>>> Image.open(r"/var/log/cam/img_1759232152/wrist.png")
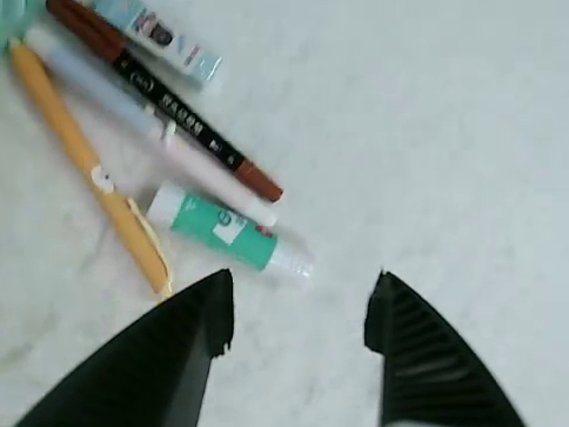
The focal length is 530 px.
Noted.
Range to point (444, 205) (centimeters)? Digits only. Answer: 29.2
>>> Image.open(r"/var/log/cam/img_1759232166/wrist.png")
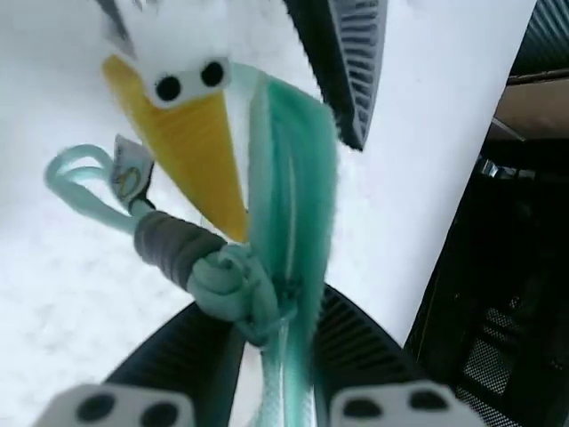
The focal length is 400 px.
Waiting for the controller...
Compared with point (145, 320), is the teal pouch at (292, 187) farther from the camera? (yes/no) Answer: No.
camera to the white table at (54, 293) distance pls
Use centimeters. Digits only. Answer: 27.1
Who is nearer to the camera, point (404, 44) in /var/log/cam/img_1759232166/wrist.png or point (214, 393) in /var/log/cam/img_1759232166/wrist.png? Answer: point (214, 393) in /var/log/cam/img_1759232166/wrist.png
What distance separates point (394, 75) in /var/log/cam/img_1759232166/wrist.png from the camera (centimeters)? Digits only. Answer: 41.8
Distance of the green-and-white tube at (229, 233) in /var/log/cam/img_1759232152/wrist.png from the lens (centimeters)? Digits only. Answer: 24.8
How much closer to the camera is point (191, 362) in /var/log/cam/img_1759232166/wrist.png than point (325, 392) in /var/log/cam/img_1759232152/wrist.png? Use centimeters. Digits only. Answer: 17.8
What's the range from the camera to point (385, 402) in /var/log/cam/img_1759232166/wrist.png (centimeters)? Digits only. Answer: 7.9
